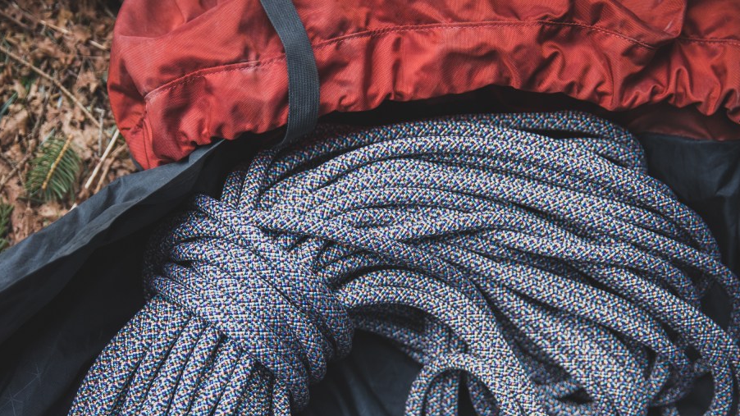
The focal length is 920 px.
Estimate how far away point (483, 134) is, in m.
0.36
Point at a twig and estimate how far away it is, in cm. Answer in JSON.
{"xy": [45, 77], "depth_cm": 43.4}
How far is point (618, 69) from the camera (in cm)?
34.4
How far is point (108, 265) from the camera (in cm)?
36.5
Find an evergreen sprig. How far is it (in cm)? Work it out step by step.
Pixel: (54, 171)
Edge pixels: (38, 202), (70, 136)
Size in pixels = sqrt((70 - 38)**2 + (202 - 136)**2) = 73 px
Real size ~ 3.4 cm
Depth = focal length * real size / size in pixels = 920 * 3.4 / 73 = 42.8 cm
